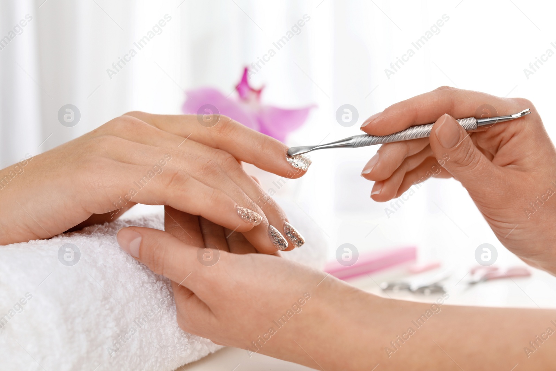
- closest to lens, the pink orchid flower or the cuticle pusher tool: cuticle pusher tool
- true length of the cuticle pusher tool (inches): 4.3
